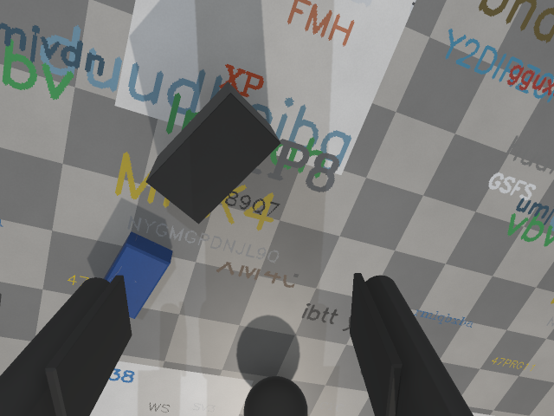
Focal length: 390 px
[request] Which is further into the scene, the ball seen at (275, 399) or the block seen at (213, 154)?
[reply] The ball.
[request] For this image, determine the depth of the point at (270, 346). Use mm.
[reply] 267 millimeters.
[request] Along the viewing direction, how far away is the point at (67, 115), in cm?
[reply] 19.0 centimeters.
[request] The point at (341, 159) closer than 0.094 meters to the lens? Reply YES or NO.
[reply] NO.
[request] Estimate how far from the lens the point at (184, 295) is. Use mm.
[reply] 241 millimeters.
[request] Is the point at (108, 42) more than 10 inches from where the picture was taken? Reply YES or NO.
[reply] NO.
